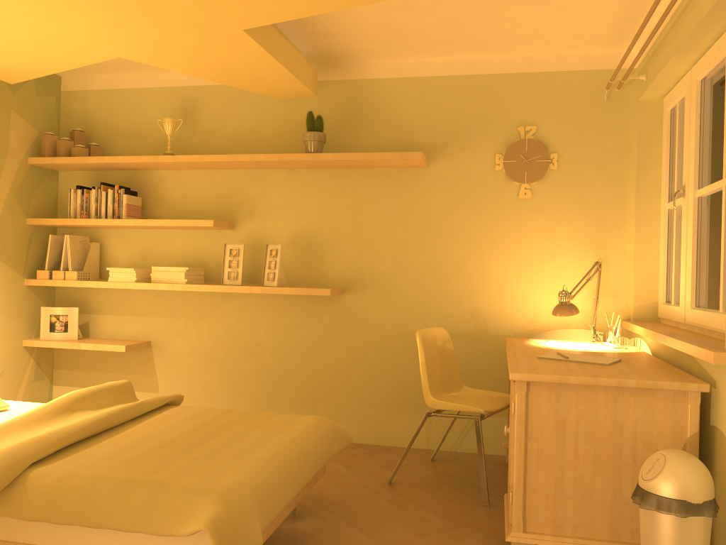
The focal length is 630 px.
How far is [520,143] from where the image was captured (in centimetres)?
375

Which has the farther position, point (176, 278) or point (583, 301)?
point (176, 278)

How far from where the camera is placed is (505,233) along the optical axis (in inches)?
149

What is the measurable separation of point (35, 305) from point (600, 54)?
3941mm

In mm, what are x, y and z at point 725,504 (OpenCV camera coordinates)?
(1202, 767, 2084)

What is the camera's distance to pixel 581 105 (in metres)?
3.70

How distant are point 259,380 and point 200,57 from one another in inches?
79.3

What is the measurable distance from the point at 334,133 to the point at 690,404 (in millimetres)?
2619

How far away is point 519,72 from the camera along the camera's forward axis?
12.4 ft

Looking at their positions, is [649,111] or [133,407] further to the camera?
[649,111]

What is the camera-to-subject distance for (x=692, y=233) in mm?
2938

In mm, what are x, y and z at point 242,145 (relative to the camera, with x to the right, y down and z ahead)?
(-797, -834, 4143)

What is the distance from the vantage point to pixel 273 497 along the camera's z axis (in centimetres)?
201

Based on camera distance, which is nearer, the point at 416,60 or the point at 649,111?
the point at 649,111

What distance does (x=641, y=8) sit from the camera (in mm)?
3070

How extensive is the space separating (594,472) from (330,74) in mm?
2844

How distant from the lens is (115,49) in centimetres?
313

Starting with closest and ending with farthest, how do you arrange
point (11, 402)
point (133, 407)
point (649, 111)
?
point (133, 407), point (11, 402), point (649, 111)

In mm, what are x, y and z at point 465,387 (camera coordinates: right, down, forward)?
(569, 635, 3489)

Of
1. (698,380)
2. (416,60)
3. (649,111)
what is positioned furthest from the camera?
(416,60)

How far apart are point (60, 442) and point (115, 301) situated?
233cm

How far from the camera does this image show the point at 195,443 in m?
2.33

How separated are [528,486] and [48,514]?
5.31ft
